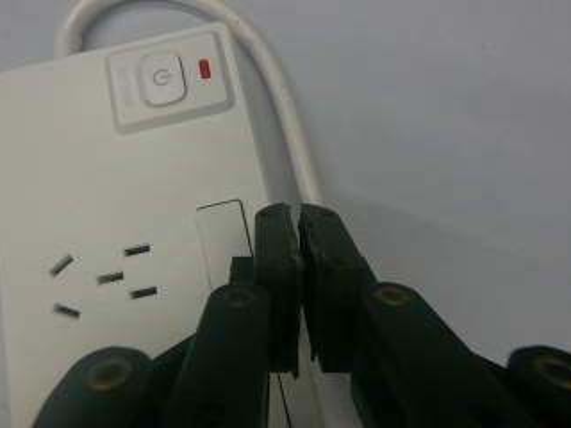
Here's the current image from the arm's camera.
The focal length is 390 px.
Prompt: Tell me how far it is between the surface at x=559, y=314 and the surface at x=245, y=95. (in centimeters) Answer in JSON.
Response: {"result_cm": 12.4}

Prompt: Find a narrow rectangular panel. Give the pixel, then the depth in centimeters. Answer in JSON.
Response: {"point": [222, 236], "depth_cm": 11.1}

Prompt: Using depth, how far is the surface at x=118, y=238 from the small red light @ x=206, y=68 (centimeters)? Answer in JSON.
Response: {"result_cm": 5.9}

